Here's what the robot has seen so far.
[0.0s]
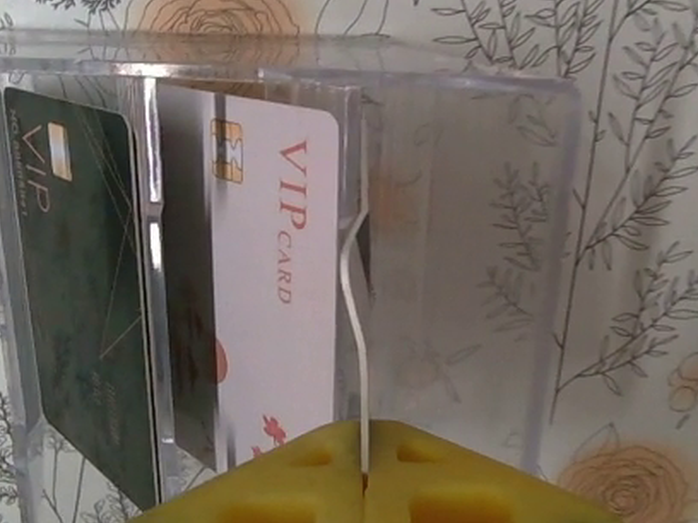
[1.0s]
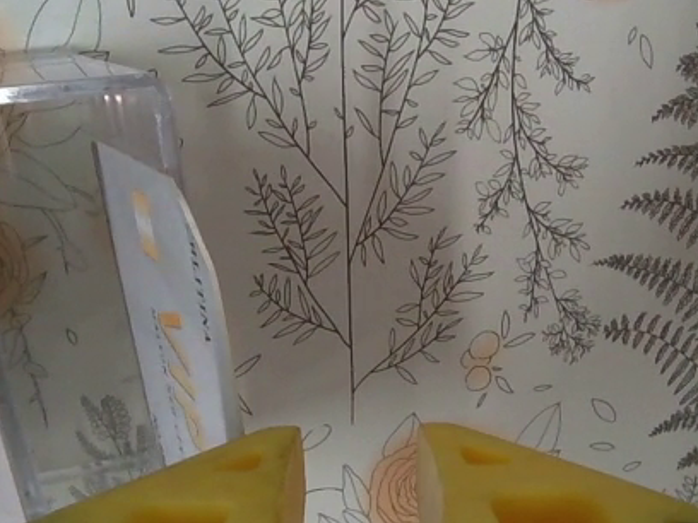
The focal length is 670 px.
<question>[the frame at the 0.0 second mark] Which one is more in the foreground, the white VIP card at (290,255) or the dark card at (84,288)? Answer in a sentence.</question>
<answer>The white VIP card sits closer.</answer>
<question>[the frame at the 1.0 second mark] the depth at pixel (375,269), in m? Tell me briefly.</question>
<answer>Around 0.178m.</answer>
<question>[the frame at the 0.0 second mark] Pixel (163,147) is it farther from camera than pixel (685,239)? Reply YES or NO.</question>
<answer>NO</answer>
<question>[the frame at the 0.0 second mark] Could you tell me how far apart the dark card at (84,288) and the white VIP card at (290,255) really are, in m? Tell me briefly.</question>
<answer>0.054m or so.</answer>
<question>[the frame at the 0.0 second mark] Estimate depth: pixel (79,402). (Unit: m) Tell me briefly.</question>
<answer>Maybe 0.162m.</answer>
